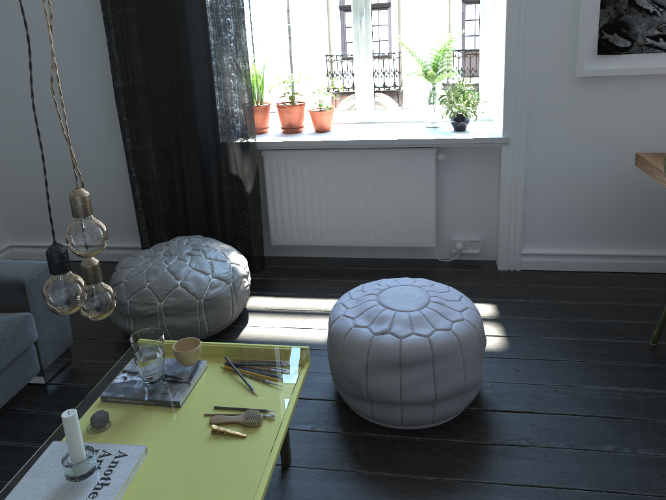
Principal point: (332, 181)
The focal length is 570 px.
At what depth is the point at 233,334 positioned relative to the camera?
273 cm

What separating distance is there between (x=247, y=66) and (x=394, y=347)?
5.80 feet

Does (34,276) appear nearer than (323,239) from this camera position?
Yes

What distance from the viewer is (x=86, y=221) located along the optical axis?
3.44 feet

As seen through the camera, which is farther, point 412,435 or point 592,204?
point 592,204

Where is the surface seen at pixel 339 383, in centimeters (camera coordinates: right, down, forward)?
(2, 75, 212)

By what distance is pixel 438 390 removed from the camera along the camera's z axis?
1.95 meters

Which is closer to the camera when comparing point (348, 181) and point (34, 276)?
point (34, 276)

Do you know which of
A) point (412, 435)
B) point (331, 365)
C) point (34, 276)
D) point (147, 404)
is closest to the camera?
point (412, 435)

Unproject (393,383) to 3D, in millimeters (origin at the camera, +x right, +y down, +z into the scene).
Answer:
(207, 686, 1953)

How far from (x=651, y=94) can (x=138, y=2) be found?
2.69 metres

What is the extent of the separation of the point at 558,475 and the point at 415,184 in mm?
1714

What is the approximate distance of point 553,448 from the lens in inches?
75.3

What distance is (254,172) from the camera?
321cm

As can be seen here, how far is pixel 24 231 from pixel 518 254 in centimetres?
310

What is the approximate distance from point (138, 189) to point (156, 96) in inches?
22.4

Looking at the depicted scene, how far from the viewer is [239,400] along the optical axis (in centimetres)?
1072

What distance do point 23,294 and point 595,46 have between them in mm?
2846

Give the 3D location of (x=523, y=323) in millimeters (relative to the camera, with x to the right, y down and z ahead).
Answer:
(894, 666, 2684)

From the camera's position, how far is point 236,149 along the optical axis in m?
3.19

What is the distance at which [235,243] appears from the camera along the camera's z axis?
11.1 ft

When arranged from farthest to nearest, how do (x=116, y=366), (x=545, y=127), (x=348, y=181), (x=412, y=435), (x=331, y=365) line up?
(x=116, y=366) > (x=348, y=181) > (x=545, y=127) > (x=331, y=365) > (x=412, y=435)

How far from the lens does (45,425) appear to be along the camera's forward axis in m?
2.16
